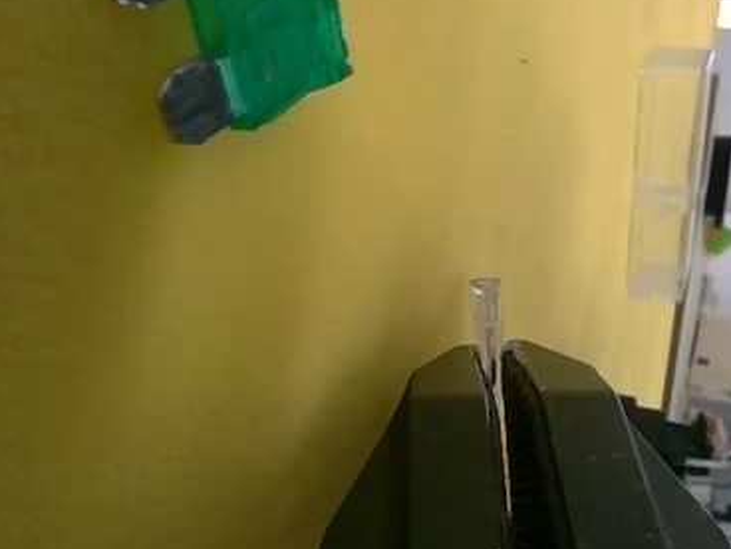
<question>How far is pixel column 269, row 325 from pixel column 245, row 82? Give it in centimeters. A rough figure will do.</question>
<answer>2 cm</answer>
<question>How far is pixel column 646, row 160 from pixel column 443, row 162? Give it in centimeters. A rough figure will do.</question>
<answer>18 cm</answer>
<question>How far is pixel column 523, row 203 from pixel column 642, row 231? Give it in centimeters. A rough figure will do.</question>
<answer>15 cm</answer>
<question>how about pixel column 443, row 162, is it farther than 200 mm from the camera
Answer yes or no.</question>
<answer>No</answer>
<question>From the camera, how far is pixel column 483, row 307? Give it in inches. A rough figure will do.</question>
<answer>4 in</answer>
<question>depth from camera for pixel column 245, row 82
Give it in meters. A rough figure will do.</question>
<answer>0.06 m</answer>
